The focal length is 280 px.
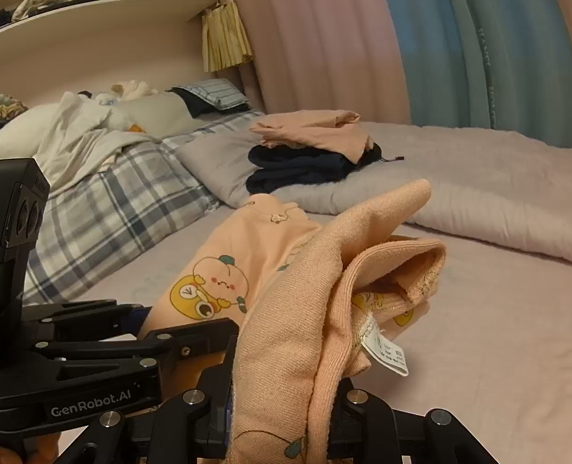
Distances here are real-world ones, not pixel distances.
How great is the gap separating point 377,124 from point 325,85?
1.175ft

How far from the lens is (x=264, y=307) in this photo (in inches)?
3.45

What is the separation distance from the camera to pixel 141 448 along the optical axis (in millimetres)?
54

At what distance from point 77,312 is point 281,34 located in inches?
58.58

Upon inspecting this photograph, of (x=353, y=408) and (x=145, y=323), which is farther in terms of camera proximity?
(x=145, y=323)

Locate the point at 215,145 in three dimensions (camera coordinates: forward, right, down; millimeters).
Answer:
(819, -213, -269)

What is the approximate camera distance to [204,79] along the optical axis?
1.39 m

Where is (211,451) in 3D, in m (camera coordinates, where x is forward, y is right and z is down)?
(0.057, -0.020, 0.059)

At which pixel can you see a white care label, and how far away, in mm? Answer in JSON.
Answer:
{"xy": [386, 351], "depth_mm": 104}

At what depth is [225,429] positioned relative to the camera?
62 millimetres

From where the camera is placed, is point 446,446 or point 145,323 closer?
point 446,446

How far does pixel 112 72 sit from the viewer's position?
1001 millimetres

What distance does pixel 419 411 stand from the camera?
18.9 cm

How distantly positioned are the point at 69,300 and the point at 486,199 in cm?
88.5

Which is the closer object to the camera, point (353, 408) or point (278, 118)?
point (353, 408)

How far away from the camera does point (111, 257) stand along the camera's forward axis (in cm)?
58.7

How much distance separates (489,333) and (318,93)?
4.282 feet

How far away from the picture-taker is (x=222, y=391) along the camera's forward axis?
0.08 m
